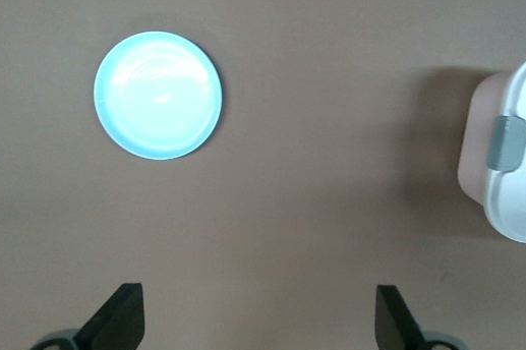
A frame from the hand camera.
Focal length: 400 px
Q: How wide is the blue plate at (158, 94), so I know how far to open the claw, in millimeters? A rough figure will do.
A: Side to side, the width of the blue plate at (158, 94) is about 185 mm.
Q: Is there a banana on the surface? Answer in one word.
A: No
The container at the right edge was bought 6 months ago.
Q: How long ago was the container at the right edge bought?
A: 6 months ago
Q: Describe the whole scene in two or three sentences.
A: A light blue round plate sits at the upper left of a plain brownish-grey surface, and a pale container with a grey clip is partly cut off at the right edge. Two black gripper fingers reach in from the bottom of the photo.
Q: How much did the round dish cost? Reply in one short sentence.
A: I can't tell its price from the photo.
